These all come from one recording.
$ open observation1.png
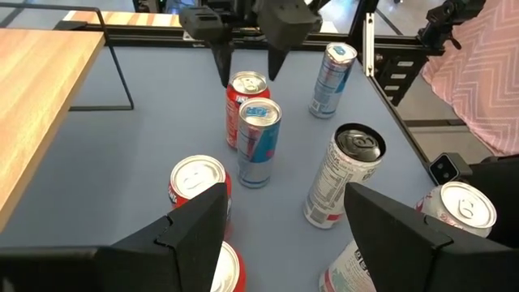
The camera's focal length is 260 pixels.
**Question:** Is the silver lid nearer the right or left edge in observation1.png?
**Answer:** right

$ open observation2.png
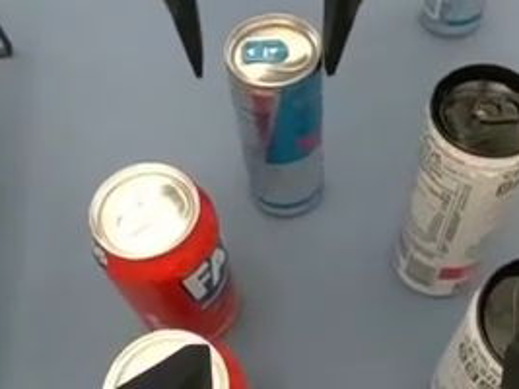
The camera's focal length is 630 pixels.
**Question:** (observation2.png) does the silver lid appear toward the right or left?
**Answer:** left

